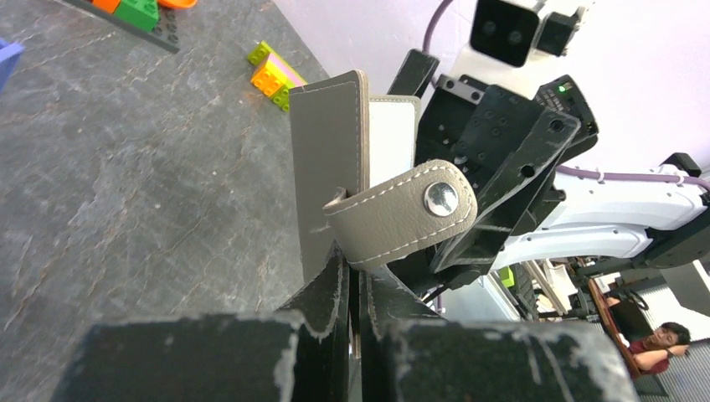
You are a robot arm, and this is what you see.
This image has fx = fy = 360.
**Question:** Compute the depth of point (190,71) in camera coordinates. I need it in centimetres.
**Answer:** 39 cm

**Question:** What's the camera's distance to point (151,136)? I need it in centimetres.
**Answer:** 31 cm

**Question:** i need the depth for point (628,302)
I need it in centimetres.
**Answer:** 317 cm

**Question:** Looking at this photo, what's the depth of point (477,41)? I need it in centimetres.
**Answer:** 25 cm

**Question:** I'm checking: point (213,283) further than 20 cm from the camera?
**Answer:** yes

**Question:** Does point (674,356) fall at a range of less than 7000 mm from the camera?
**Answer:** yes

